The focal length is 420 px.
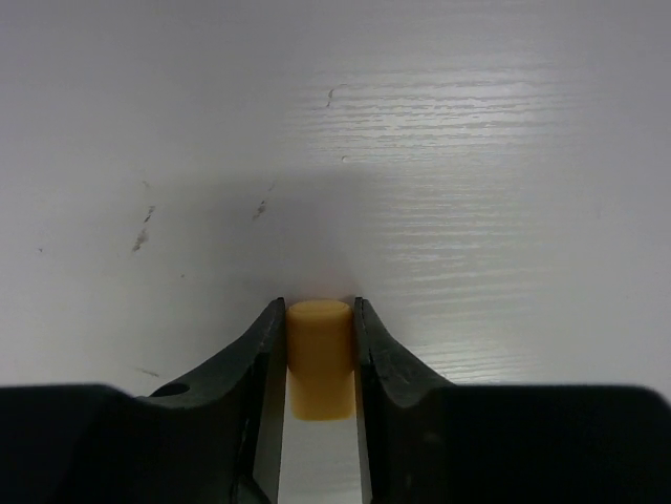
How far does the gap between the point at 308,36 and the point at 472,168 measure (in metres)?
0.07

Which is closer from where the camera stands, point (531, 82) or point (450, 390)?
point (450, 390)

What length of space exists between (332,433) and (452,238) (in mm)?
89

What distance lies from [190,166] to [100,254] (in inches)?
1.86

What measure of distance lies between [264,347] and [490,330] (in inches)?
3.70

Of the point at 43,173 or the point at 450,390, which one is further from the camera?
the point at 43,173

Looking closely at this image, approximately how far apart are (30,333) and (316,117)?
0.14m

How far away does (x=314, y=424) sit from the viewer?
0.534 feet

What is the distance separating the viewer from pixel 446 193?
14.6 centimetres

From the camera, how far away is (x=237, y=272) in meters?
0.15

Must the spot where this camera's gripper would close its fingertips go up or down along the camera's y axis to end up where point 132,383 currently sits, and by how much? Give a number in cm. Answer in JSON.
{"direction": "down", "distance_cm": 3.1}

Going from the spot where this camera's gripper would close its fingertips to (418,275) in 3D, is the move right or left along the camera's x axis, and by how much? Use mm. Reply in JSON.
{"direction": "right", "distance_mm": 35}

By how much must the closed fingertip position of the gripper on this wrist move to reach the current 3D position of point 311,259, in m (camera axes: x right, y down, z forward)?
(-0.004, -0.017, 0.002)

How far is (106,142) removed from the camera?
14.3 cm

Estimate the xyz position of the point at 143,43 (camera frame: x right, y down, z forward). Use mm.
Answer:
(-65, -71, 137)

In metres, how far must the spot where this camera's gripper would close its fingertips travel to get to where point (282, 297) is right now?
0.02

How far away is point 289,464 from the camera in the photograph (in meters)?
0.17

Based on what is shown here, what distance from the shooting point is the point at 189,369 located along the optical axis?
159 millimetres

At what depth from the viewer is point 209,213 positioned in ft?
0.48

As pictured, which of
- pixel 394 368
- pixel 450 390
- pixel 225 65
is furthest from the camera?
pixel 225 65

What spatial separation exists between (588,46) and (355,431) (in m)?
0.16

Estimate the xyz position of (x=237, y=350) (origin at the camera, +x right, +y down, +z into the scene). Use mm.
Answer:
(-23, 22, 97)

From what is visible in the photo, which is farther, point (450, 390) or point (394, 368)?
point (394, 368)

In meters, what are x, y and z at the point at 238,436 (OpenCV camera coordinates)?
(-0.016, 0.030, 0.068)

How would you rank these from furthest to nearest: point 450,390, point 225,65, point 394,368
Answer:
point 225,65
point 394,368
point 450,390

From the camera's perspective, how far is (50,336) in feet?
0.51

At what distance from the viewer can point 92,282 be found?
0.15 metres
